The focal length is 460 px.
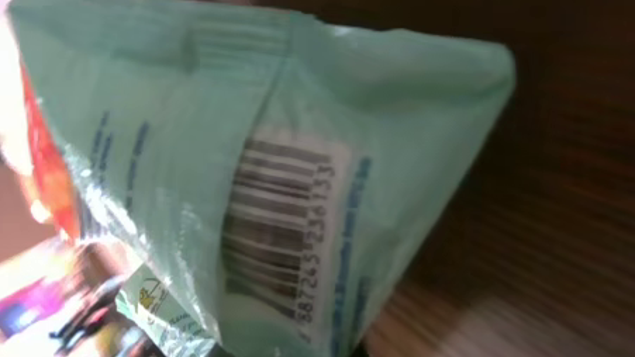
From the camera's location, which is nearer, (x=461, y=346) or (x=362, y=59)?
(x=362, y=59)

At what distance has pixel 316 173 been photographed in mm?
64

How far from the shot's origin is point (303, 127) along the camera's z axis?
0.065m

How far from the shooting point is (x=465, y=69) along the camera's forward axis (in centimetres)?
5.2

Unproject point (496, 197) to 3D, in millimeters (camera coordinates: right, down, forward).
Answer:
(24, 3, 63)

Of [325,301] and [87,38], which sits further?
[87,38]

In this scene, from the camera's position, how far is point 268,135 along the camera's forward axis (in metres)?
0.067

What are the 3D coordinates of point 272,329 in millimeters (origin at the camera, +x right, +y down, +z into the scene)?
(-7, 22, 68)

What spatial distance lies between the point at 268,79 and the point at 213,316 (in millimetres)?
38

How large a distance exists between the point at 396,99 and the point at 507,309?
0.037 m

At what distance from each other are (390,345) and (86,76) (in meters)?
0.086

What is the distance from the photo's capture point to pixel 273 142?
6.6 centimetres

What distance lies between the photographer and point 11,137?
0.578ft

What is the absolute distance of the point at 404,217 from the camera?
0.061m

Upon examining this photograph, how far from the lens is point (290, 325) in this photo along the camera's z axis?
0.067 m

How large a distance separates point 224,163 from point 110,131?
0.028 metres

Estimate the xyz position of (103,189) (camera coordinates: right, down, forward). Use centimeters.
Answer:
(-4.1, 0.2, 8.4)

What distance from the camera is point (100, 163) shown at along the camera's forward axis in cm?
8.3

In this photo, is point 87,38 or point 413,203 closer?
point 413,203
